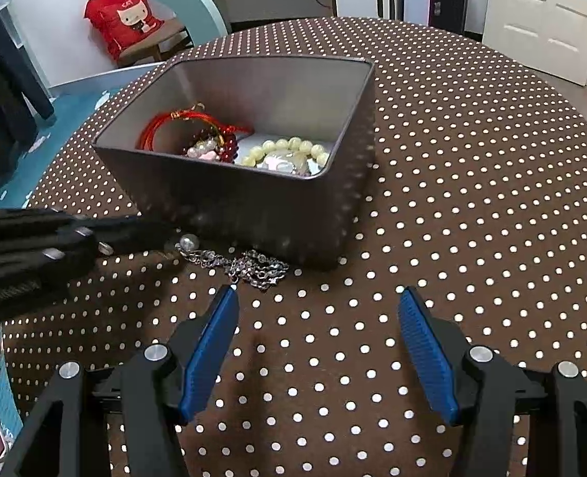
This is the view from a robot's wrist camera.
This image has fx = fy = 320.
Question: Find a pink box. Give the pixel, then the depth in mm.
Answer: pink box not visible

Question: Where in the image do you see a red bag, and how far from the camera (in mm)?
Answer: 128,21, 1270 mm

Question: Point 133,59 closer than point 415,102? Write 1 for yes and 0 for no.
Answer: 0

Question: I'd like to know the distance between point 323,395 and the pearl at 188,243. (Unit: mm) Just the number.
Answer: 115

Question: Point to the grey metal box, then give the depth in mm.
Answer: 236,206, 142 mm

